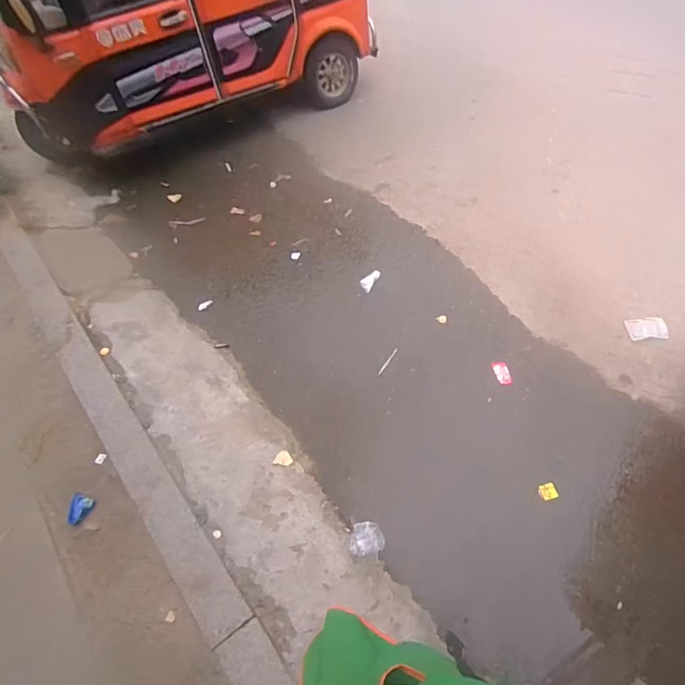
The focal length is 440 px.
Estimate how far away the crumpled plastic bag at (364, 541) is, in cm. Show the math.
Opposite edges: (367, 521), (367, 557)
Real size ≈ 13.3 cm
Apparent size = 557 - 521 = 36 px
Depth = focal length * real size / apparent size = 440 * 13.3 / 36 = 162.6 cm
